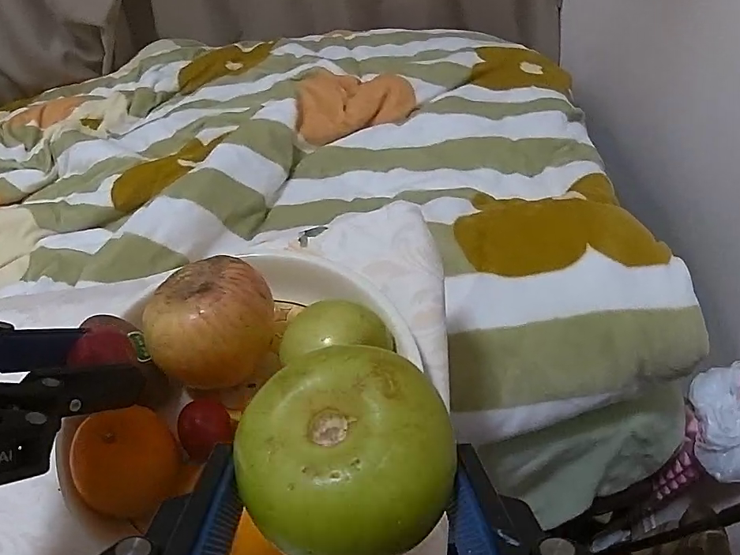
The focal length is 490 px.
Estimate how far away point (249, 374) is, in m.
0.251
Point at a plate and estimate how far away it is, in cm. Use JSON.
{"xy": [302, 278], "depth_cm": 28.7}
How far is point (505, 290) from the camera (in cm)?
43.1
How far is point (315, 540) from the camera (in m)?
0.090
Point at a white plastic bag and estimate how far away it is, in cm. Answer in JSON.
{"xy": [736, 403], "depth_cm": 46.6}
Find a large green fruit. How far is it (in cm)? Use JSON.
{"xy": [346, 452], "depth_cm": 9.2}
